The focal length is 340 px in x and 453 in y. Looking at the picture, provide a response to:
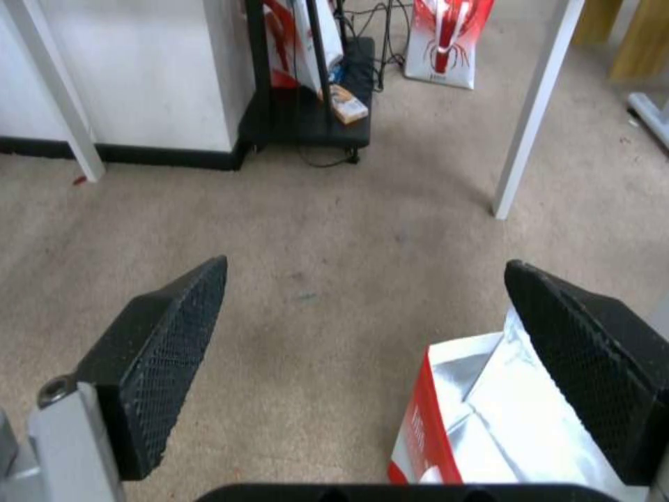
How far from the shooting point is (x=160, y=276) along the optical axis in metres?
0.826

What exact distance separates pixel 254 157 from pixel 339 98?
325 millimetres

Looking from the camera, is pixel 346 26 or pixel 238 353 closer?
pixel 238 353

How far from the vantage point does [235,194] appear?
1.008 metres

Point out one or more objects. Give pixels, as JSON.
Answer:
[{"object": "bag", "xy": [488, 420]}]

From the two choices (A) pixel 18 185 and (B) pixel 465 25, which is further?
(B) pixel 465 25

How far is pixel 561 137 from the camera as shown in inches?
47.66

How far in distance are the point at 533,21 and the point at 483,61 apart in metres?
0.661

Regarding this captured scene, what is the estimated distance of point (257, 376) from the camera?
0.679 meters

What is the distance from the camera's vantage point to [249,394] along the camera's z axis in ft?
2.153

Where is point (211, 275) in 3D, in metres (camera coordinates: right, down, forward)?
(-0.038, 0.005, 0.103)

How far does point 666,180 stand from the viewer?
106.2 cm

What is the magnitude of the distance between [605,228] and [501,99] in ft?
2.064

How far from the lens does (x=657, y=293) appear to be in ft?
2.569

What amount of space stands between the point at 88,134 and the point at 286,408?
90.6 cm

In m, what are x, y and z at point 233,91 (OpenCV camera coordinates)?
(-0.317, -0.375, 1.030)

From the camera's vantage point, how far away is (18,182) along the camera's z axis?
40.84 inches

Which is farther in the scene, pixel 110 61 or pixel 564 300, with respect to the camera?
pixel 110 61
